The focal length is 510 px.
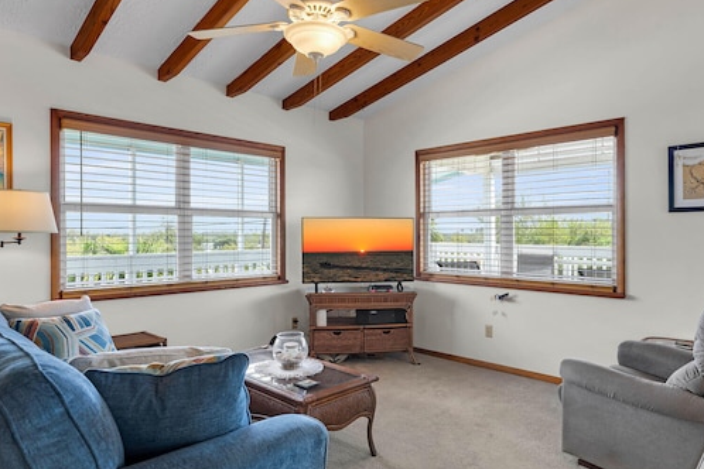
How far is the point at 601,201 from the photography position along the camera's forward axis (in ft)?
12.9

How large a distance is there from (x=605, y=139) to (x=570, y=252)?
922 mm

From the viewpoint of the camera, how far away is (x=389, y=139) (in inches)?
210

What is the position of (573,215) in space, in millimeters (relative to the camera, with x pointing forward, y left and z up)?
(4095, -1788, 154)

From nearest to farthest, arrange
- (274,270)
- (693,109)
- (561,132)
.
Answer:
1. (693,109)
2. (561,132)
3. (274,270)

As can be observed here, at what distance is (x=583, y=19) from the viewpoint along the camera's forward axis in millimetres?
3931

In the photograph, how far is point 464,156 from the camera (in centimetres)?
474

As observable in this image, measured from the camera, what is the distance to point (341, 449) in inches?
112

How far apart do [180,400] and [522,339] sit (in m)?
3.56

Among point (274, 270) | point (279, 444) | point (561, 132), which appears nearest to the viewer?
point (279, 444)

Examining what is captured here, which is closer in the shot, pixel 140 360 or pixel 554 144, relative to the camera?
pixel 140 360

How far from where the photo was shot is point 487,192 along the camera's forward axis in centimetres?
464

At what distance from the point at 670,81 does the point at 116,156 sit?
4.07 metres

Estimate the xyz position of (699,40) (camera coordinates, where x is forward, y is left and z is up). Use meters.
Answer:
(3.41, -2.34, 1.31)

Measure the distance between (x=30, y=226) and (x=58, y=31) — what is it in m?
1.40

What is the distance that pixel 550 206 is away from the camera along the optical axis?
4211 millimetres

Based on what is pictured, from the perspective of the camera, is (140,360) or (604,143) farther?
(604,143)

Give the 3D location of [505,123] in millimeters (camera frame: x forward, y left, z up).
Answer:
(4405, -1331, 961)

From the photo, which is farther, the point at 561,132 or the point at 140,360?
the point at 561,132

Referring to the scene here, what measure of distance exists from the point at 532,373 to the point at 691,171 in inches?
76.7

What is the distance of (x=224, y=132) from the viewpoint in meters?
4.50

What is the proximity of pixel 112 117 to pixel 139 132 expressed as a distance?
0.71ft

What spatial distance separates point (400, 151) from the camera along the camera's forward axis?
206 inches
